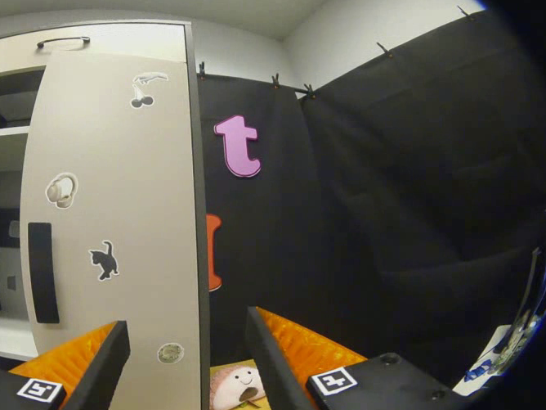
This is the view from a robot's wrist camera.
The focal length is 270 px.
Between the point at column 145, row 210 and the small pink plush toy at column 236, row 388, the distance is 75.7 cm.
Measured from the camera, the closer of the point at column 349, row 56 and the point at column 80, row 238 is the point at column 80, row 238.
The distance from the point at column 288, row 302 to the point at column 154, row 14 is 245.1 cm.
